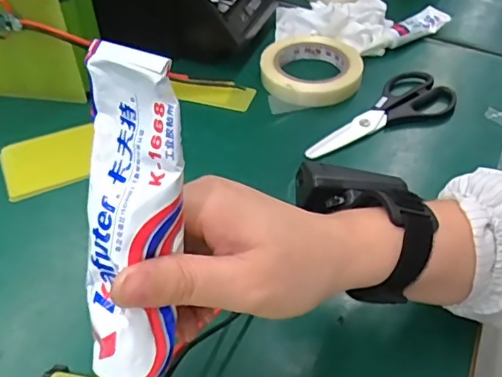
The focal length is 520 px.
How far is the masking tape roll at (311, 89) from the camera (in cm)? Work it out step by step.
Edge pixels: (260, 68), (363, 68)
Real size: about 11.7 cm
Size in the image = 363 - 260 = 103 px
Depth = focal length * real size / size in the image = 520 * 11.7 / 103 = 59.1 cm
